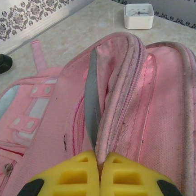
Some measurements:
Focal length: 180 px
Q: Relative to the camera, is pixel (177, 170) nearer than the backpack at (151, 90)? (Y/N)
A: Y.
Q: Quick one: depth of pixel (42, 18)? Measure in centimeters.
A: 55.7 centimeters.
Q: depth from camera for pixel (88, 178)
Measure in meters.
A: 0.066 meters.
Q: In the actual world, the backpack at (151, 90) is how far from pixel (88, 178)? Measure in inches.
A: 2.9 inches.
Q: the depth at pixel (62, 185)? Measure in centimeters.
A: 6.1 centimeters.
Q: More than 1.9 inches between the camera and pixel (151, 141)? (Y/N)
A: Y.
